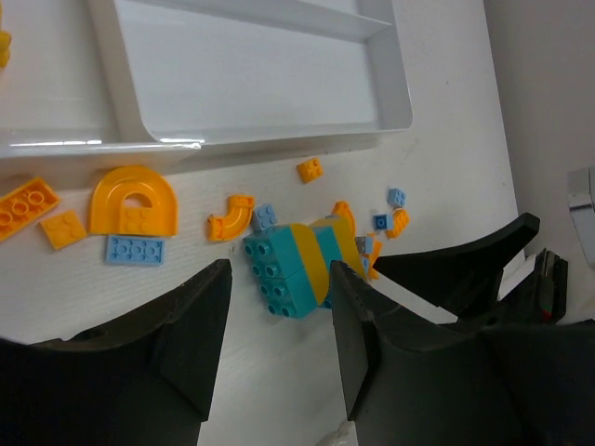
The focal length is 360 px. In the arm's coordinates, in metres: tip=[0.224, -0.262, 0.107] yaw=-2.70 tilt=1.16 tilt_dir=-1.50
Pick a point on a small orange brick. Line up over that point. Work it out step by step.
Small orange brick: at (62, 228)
Where the gripper would land: (183, 271)
Offset right in the picture ≈ -0.068 m
Offset up in the picture ≈ 0.021 m
Picture right, in the arm's axes = (cos(yaw), sin(yaw)) = (cos(-2.70), sin(-2.70)) = (-0.904, -0.427)
Picture up, in the arm's axes = (-sin(yaw), cos(yaw)) = (0.427, -0.904)
Move = offset right × picture right + offset up × picture up = -0.068 × (-0.904, -0.427) + 0.021 × (0.427, -0.904) = (0.070, 0.010) m
Goal = tip + move = (0.224, -0.262) + (0.070, 0.010) = (0.294, -0.252) m
Length of the move = √(0.070² + 0.010²) = 0.071 m
Lined up already (within 0.02 m)? 0.071 ≥ 0.02, so no
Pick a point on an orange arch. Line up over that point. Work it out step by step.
Orange arch: at (110, 216)
Where the gripper would land: (183, 271)
Offset right in the picture ≈ -0.047 m
Offset up in the picture ≈ 0.030 m
Picture right, in the arm's axes = (cos(yaw), sin(yaw)) = (cos(-2.70), sin(-2.70)) = (-0.904, -0.427)
Picture up, in the arm's axes = (-sin(yaw), cos(yaw)) = (0.427, -0.904)
Move = offset right × picture right + offset up × picture up = -0.047 × (-0.904, -0.427) + 0.030 × (0.427, -0.904) = (0.055, -0.007) m
Goal = tip + move = (0.224, -0.262) + (0.055, -0.007) = (0.279, -0.269) m
Length of the move = √(0.055² + (-0.007)²) = 0.055 m
Lined up already (within 0.02 m)? 0.055 ≥ 0.02, so no
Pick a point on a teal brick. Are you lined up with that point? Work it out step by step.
Teal brick: at (290, 297)
Where the gripper would land: (183, 271)
Offset right in the picture ≈ 0.065 m
Offset up in the picture ≈ -0.019 m
Picture right, in the arm's axes = (cos(yaw), sin(yaw)) = (cos(-2.70), sin(-2.70)) = (-0.904, -0.427)
Picture up, in the arm's axes = (-sin(yaw), cos(yaw)) = (0.427, -0.904)
Move = offset right × picture right + offset up × picture up = 0.065 × (-0.904, -0.427) + (-0.019) × (0.427, -0.904) = (-0.067, -0.011) m
Goal = tip + move = (0.224, -0.262) + (-0.067, -0.011) = (0.157, -0.273) m
Length of the move = √((-0.067)² + (-0.011)²) = 0.068 m
Lined up (within 0.02 m)? 0.068 ≥ 0.02, so no
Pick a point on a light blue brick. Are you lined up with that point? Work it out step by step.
Light blue brick: at (145, 251)
Where the gripper would land: (183, 271)
Offset right in the picture ≈ -0.026 m
Offset up in the picture ≈ 0.011 m
Picture right, in the arm's axes = (cos(yaw), sin(yaw)) = (cos(-2.70), sin(-2.70)) = (-0.904, -0.427)
Picture up, in the arm's axes = (-sin(yaw), cos(yaw)) = (0.427, -0.904)
Move = offset right × picture right + offset up × picture up = -0.026 × (-0.904, -0.427) + 0.011 × (0.427, -0.904) = (0.028, 0.001) m
Goal = tip + move = (0.224, -0.262) + (0.028, 0.001) = (0.252, -0.261) m
Length of the move = √(0.028² + 0.001²) = 0.028 m
Lined up (within 0.02 m)? 0.028 ≥ 0.02, so no
